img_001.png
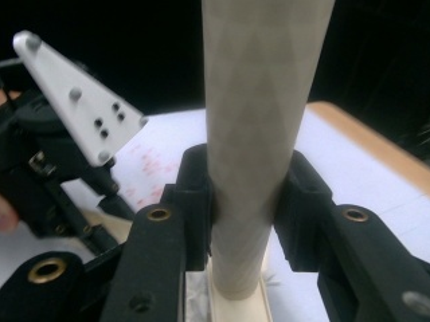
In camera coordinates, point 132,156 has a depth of 359mm.
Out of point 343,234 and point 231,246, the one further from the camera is point 231,246.
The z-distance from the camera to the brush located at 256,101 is 63mm.
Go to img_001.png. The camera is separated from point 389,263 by 55mm.
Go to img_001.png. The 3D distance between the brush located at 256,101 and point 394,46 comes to 1424mm.
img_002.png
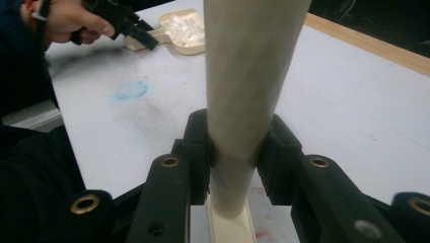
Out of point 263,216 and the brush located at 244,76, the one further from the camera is point 263,216.
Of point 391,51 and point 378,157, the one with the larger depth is point 391,51.
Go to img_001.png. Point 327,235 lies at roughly 73mm from the camera.
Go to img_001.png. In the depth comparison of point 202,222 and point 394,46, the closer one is point 202,222.
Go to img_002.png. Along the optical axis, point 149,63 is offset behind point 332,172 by 337mm.
